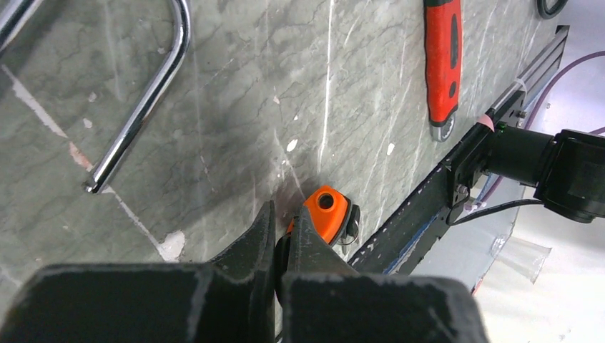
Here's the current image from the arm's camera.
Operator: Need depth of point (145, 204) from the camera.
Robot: That's 128 mm.
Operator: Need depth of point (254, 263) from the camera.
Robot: That's 78 mm.
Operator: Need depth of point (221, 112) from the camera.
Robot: That's 138 mm.
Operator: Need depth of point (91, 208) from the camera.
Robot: That's 115 mm.
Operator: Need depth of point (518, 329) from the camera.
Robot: That's 1418 mm.
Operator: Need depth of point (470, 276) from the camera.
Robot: That's 648 mm.
